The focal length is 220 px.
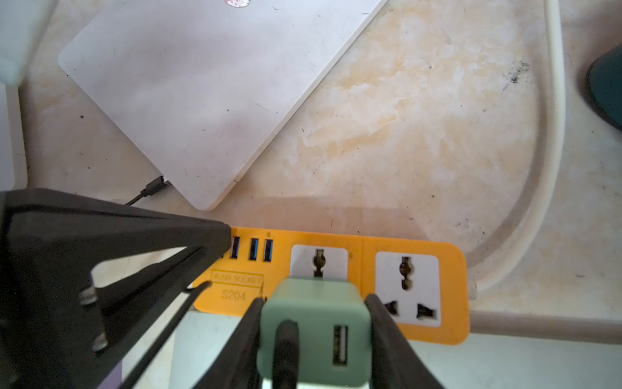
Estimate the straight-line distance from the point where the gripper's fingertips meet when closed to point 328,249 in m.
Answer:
0.042

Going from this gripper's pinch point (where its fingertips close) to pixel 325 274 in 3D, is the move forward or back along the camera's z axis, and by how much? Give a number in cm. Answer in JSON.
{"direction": "forward", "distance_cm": 3.4}

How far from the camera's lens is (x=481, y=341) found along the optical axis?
0.429ft

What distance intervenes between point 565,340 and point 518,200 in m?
0.081

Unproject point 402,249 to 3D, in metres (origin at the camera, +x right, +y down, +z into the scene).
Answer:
(0.053, 0.032, 0.128)

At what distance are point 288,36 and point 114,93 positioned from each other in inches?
6.31

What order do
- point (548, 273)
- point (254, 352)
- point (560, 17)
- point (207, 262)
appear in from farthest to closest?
1. point (560, 17)
2. point (548, 273)
3. point (207, 262)
4. point (254, 352)

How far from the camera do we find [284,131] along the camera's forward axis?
0.183m

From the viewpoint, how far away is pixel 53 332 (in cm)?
6.9

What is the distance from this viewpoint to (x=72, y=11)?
231 millimetres

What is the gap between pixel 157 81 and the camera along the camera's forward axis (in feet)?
0.615

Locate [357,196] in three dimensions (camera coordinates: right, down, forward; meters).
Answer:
(0.034, 0.003, 0.167)

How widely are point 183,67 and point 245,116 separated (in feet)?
0.246

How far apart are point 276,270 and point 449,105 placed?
6.85 inches

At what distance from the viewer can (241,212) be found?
0.570 ft

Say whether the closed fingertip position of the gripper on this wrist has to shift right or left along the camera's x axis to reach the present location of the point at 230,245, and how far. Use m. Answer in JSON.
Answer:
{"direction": "left", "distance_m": 0.052}

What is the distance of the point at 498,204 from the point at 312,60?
0.172 metres

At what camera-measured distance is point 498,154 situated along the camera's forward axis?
162 millimetres

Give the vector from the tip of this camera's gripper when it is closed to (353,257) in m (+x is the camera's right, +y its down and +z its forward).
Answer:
(0.024, -0.014, 0.035)

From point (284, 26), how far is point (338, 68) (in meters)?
0.056

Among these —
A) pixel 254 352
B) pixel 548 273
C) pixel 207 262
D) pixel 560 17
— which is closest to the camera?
pixel 254 352

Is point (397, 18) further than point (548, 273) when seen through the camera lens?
Yes

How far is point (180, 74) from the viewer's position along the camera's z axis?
0.610ft

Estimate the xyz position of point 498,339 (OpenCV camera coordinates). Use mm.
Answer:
(111, 83, 130)

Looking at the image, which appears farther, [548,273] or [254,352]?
[548,273]

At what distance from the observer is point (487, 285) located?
147mm

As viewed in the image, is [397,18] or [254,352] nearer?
[254,352]
